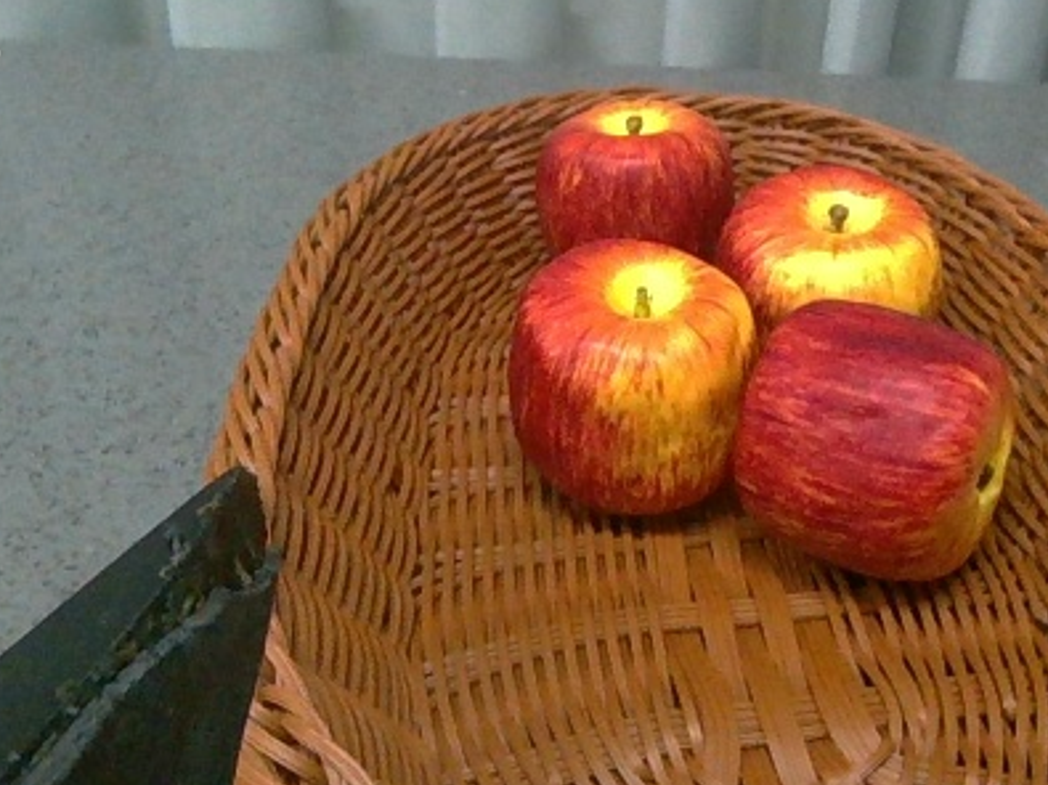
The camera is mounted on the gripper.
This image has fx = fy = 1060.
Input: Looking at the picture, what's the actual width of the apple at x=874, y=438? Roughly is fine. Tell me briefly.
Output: About 7 cm.
